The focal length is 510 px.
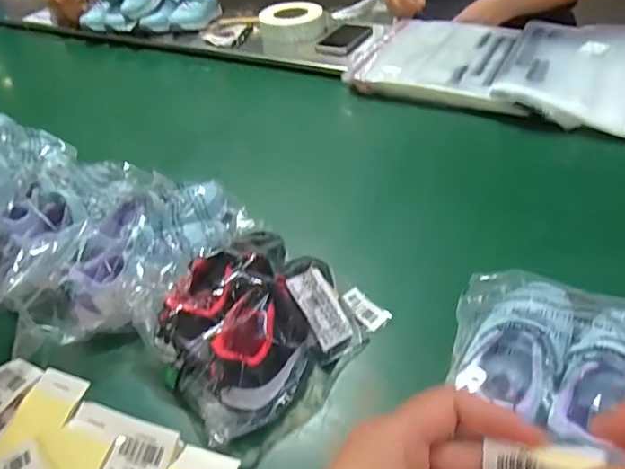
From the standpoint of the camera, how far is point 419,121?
834mm

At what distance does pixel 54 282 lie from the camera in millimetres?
545

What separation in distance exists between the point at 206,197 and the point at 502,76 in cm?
50.7

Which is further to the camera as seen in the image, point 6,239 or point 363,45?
point 363,45

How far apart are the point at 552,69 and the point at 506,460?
73.9cm

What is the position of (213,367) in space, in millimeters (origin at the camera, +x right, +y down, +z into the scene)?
(-86, 116, 448)

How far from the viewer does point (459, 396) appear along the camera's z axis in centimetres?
23.2

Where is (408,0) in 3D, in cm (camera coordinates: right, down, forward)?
(19.9, -48.8, 106.0)

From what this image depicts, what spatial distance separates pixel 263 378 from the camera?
1.514 feet

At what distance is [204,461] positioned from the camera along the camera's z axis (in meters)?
0.403

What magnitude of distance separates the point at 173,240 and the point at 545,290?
1.309ft

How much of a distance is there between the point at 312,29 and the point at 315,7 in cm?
6.9

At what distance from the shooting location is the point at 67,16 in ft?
3.989

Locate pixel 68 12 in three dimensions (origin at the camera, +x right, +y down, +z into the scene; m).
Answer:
(-0.571, -0.521, 1.204)

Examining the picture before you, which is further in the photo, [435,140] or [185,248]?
[435,140]

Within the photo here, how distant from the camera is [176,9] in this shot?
3.736 feet

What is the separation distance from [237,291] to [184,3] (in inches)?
35.16

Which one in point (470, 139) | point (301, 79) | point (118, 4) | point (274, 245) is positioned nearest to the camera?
point (274, 245)

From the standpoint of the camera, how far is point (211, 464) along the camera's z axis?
15.76 inches

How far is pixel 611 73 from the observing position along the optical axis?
2.579 ft

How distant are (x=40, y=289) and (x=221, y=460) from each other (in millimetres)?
280

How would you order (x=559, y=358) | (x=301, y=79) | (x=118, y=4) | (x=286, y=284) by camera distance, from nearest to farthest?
(x=559, y=358) → (x=286, y=284) → (x=301, y=79) → (x=118, y=4)
